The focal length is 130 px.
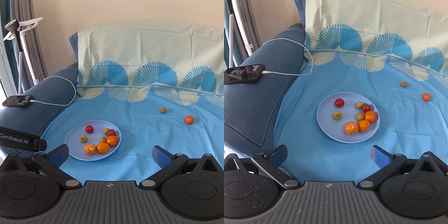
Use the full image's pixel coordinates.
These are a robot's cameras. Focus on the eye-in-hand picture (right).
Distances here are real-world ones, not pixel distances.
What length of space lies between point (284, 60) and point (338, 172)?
1.388ft

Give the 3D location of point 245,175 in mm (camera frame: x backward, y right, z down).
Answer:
(-55, -53, 37)

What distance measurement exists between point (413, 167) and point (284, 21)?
103.1 cm

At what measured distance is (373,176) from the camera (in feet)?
0.220

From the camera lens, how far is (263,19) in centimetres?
66.5

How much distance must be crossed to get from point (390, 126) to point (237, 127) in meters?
0.434

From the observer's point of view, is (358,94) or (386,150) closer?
(386,150)

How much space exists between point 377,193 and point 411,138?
0.386m

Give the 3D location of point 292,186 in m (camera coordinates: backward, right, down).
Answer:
(-0.056, -0.022, 0.039)

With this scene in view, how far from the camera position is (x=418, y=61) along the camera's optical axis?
59.0 cm

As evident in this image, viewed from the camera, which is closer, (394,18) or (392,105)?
(392,105)

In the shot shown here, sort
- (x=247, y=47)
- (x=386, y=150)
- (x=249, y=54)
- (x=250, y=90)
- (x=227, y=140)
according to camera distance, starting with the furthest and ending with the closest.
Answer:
(x=249, y=54)
(x=247, y=47)
(x=386, y=150)
(x=250, y=90)
(x=227, y=140)

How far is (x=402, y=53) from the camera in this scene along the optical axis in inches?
23.22

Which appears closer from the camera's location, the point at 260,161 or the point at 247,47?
the point at 260,161

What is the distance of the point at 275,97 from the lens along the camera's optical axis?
1.253 ft

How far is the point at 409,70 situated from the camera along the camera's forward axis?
59.8 centimetres

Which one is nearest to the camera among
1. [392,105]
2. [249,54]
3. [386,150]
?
[386,150]

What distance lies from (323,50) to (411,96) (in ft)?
1.664

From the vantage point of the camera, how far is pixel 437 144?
34.2 cm

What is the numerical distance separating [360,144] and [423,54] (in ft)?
2.081

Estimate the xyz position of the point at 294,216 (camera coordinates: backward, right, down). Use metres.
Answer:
(-0.037, -0.016, 0.042)

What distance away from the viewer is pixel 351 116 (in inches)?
16.13

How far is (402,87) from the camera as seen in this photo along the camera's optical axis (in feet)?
1.704
